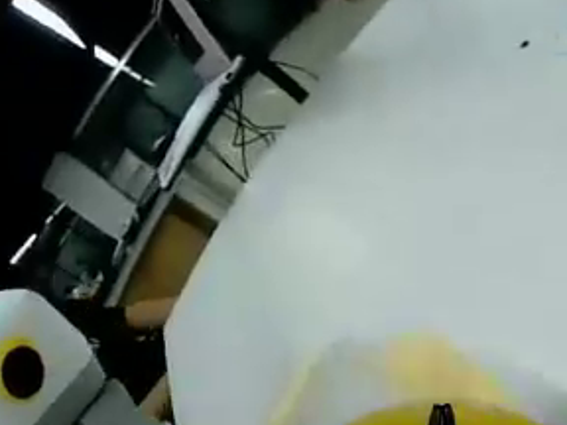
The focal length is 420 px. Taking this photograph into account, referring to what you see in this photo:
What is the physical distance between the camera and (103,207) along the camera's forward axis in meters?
5.148

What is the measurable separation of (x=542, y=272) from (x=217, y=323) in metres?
0.442

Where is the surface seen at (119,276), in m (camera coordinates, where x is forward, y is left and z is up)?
(2.144, 0.924, -0.326)

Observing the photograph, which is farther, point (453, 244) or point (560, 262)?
point (453, 244)

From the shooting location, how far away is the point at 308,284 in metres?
0.401

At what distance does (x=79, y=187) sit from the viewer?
5.042 meters

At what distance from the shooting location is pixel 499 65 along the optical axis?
1.091 feet

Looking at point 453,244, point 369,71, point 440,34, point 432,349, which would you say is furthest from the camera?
point 369,71

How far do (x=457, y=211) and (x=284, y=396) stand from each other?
215mm

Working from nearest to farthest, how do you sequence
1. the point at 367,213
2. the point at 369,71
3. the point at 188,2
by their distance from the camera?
the point at 367,213 < the point at 369,71 < the point at 188,2

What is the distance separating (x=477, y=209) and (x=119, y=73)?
6329mm

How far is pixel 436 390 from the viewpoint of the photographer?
8.37 inches

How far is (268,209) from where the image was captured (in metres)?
0.611

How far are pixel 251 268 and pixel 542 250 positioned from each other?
15.60 inches

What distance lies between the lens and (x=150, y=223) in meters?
2.094

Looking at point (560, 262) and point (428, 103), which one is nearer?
point (560, 262)

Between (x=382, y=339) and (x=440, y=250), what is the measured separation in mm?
74

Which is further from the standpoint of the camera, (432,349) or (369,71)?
(369,71)

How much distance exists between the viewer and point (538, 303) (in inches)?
7.29

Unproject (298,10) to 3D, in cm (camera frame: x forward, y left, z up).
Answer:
(556.7, -3.0, 288.0)

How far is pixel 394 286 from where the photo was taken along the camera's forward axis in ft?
0.962

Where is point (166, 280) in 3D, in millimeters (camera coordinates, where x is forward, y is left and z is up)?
(2187, 653, -349)

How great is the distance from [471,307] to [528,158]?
0.112 meters
